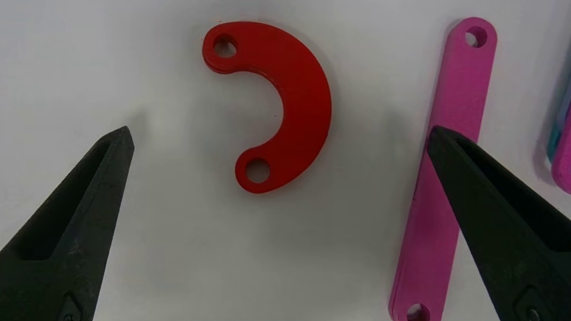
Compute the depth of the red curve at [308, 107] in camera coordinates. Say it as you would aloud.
six inches
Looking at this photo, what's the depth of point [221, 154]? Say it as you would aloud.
six inches
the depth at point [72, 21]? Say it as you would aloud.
six inches
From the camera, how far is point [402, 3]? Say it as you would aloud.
six inches
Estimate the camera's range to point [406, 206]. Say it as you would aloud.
six inches
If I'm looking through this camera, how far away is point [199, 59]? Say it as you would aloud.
six inches
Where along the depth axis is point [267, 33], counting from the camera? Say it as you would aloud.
six inches
